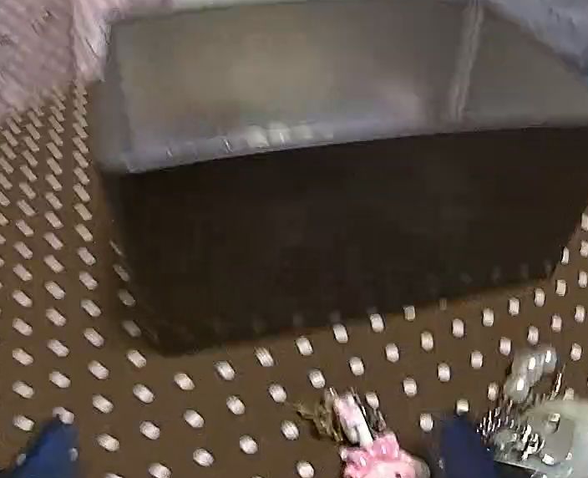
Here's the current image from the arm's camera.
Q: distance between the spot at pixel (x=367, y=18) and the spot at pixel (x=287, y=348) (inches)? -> 4.8
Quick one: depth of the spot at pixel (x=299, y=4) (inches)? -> 6.7
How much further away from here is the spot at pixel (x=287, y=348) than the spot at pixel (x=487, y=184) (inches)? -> 0.8
